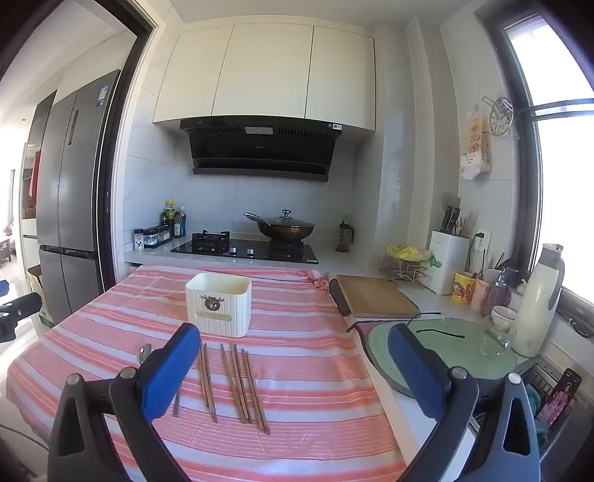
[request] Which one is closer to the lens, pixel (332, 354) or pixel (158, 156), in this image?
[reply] Going with pixel (332, 354).
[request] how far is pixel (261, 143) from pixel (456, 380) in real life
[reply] The distance is about 138.7 centimeters.
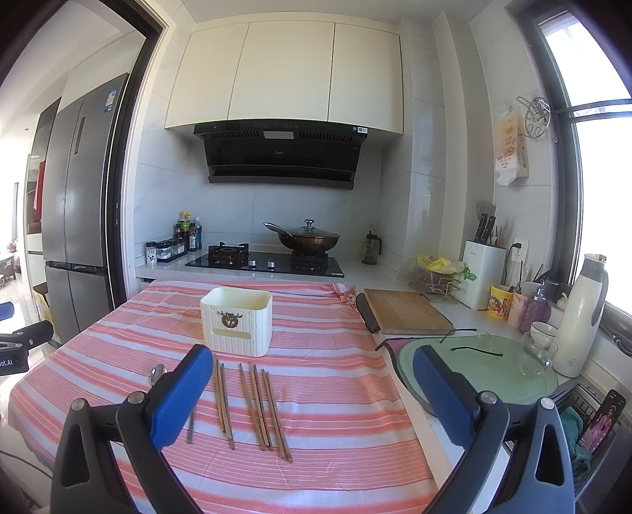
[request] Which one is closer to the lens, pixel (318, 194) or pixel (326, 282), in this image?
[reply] Going with pixel (326, 282).
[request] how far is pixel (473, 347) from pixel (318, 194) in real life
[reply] The distance is about 124.8 centimeters.
